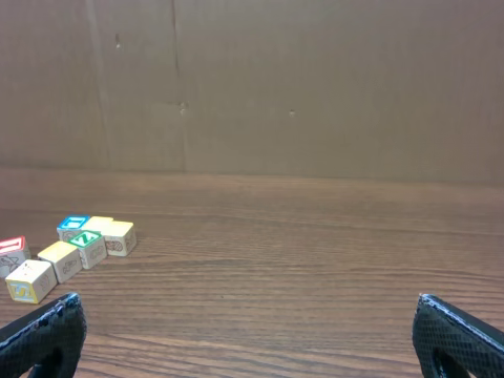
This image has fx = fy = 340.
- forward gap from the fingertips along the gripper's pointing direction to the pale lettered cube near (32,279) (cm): 19.2
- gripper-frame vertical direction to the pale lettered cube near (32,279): down
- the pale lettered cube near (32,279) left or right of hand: left
